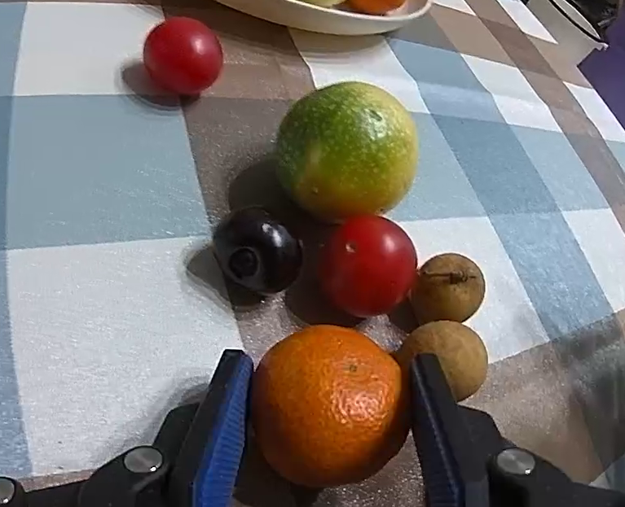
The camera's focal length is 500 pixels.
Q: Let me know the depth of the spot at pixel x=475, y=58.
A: 31.3 centimetres.
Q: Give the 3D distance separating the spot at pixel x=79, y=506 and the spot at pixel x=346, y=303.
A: 9.8 centimetres.
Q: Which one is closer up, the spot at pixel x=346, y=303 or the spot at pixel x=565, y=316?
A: The spot at pixel x=346, y=303.
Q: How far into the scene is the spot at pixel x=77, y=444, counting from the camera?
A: 11.0 centimetres.
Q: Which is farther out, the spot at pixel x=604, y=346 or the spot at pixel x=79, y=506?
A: The spot at pixel x=604, y=346.
